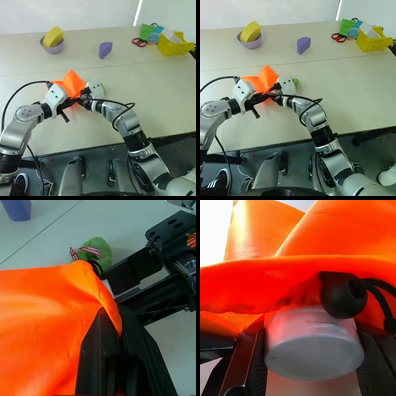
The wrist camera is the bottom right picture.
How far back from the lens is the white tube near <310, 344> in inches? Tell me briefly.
It's roughly 2.8 inches from the lens.
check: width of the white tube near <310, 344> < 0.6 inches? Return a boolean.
false
